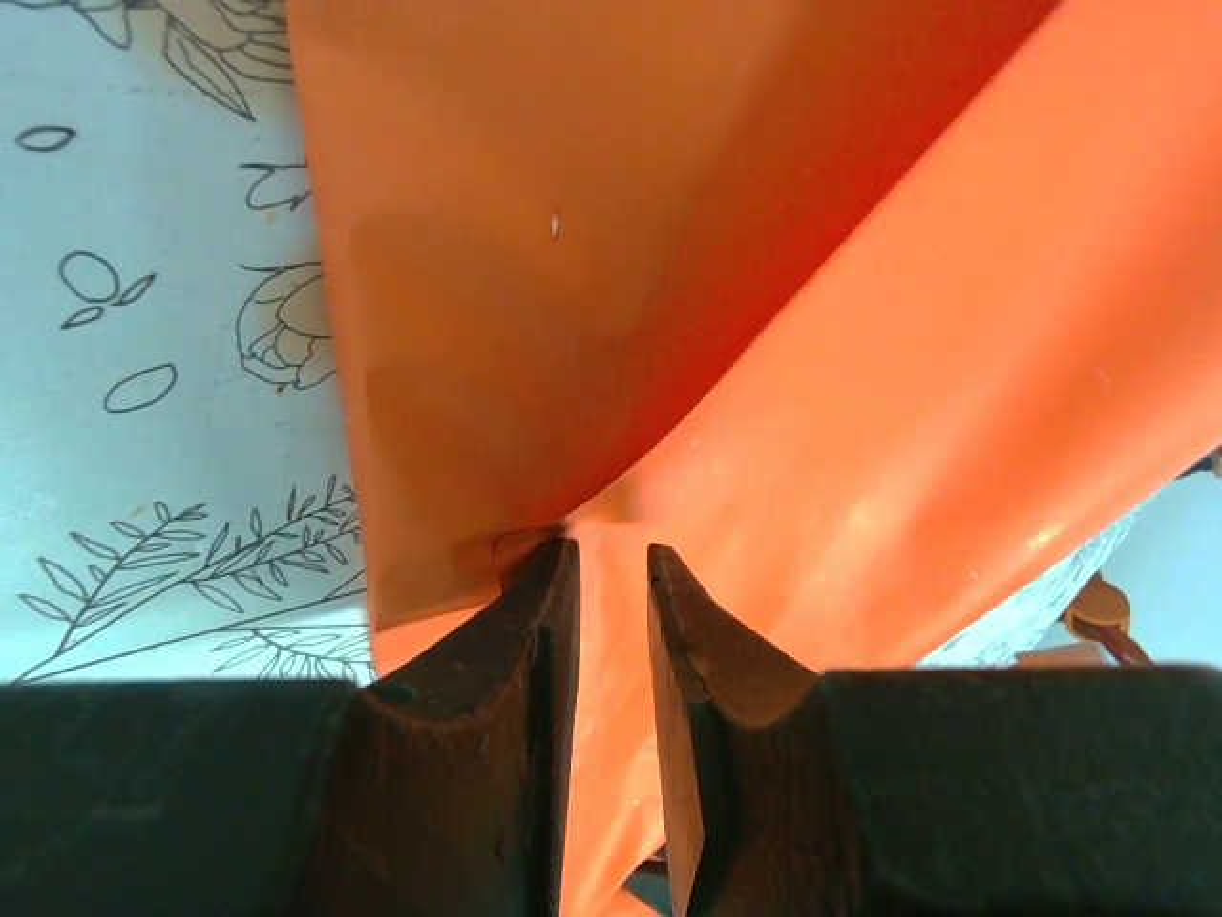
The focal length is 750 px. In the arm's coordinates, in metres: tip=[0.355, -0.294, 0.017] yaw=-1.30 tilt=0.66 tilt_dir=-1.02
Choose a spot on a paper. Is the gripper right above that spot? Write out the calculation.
Paper: at (802, 285)
Where the gripper would land: (604, 548)
Error right in the image ≈ 0.041 m
Error up in the image ≈ 0.047 m
Image right, in the arm's axes = (cos(yaw), sin(yaw)) = (cos(-1.30), sin(-1.30)) = (0.267, -0.964)
Image up, in the arm's axes = (-sin(yaw), cos(yaw)) = (0.964, 0.267)
Move = error right × image right + error up × image up = 0.041 × (0.267, -0.964) + 0.047 × (0.964, 0.267) = (0.056, -0.027) m
New position = tip + move = (0.355, -0.294) + (0.056, -0.027) = (0.411, -0.321) m
Length of the move = √(0.056² + (-0.027)²) = 0.062 m
Lined up (within 0.02 m)? 0.062 ≥ 0.02, so no
